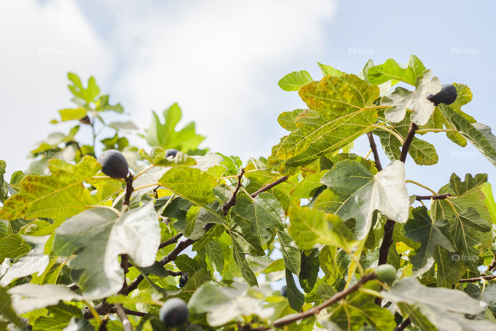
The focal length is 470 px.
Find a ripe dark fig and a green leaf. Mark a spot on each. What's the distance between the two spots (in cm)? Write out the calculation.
Ripe dark fig: at (113, 164), depth ~ 62.2 cm
Green leaf: at (107, 245), depth ~ 56.9 cm
Offset across the image ~ 9.9 cm
Depth offset = 62.2 - 56.9 = 5.3 cm
Distance = sqrt(offset across the image**2 + depth offset**2) = sqrt(9.9**2 + 5.3**2) = 11.2 cm
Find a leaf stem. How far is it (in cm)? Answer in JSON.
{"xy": [435, 130], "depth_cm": 73.8}
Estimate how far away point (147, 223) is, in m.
0.57
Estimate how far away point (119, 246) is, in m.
0.56
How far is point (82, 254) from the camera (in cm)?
55.8
